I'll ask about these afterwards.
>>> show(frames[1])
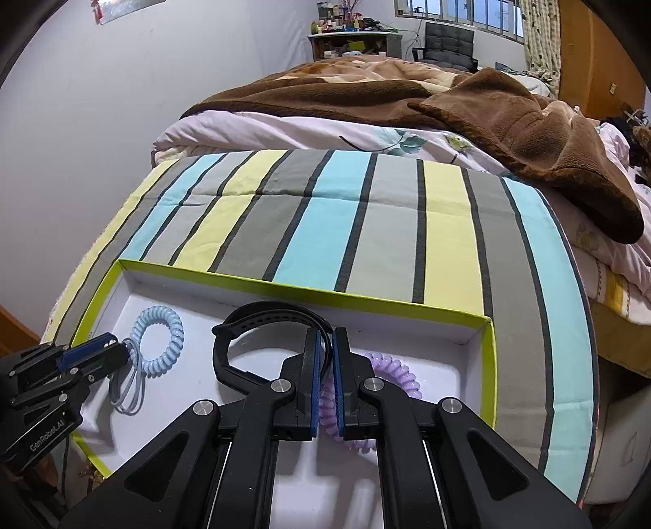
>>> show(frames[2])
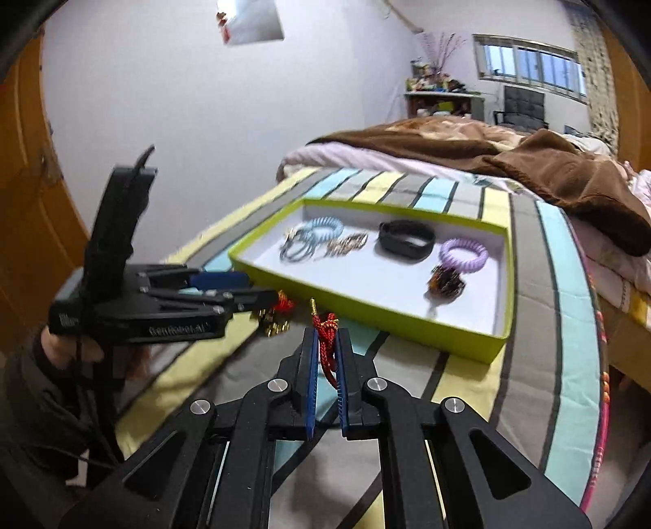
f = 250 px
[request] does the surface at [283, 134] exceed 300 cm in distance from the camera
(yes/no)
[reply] No
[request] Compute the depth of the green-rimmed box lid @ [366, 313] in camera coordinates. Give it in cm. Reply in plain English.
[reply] Seen from the camera, the green-rimmed box lid @ [366, 313] lies at a depth of 19 cm.
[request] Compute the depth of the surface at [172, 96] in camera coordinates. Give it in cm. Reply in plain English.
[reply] The surface at [172, 96] appears at a camera distance of 86 cm.
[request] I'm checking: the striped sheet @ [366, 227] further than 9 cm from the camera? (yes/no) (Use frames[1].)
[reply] Yes
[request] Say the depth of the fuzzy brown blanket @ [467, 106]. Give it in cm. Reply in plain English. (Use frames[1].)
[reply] In camera coordinates, the fuzzy brown blanket @ [467, 106] has a depth of 37 cm.
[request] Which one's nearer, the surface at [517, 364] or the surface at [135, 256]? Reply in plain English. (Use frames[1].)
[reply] In the comparison between the surface at [517, 364] and the surface at [135, 256], the closer to the camera is the surface at [517, 364].
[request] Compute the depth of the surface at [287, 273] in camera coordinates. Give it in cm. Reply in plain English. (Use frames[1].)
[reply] In camera coordinates, the surface at [287, 273] has a depth of 18 cm.
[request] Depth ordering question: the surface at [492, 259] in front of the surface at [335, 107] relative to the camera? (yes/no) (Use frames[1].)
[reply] Yes
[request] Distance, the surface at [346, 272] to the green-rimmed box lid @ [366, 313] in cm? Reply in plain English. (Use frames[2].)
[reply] A string stretched from the surface at [346, 272] to the green-rimmed box lid @ [366, 313] would measure 8 cm.
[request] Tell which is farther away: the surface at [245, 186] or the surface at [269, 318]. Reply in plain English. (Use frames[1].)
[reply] Between the surface at [269, 318] and the surface at [245, 186], the one that lies farther from the camera is the surface at [245, 186].
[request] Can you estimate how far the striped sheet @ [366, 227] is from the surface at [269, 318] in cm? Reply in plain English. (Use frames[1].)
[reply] The striped sheet @ [366, 227] lies at a distance from the surface at [269, 318] of about 11 cm.
